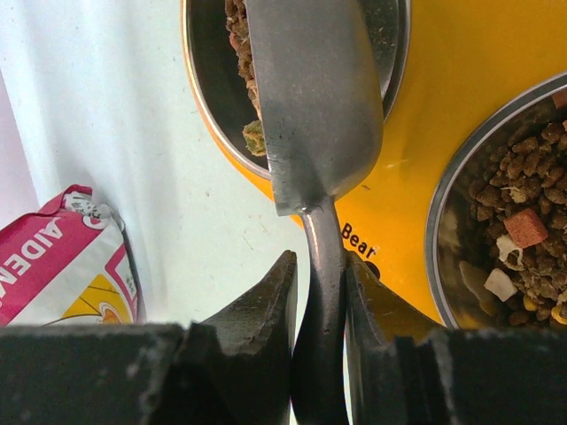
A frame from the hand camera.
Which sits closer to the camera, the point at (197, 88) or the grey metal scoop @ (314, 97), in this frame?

the grey metal scoop @ (314, 97)

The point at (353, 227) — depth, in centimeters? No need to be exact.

18cm

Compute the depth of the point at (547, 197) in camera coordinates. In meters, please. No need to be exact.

0.13m

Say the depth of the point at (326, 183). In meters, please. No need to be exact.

0.12m

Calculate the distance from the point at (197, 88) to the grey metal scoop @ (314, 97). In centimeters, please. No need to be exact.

14cm

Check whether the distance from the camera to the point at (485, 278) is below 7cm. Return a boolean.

false

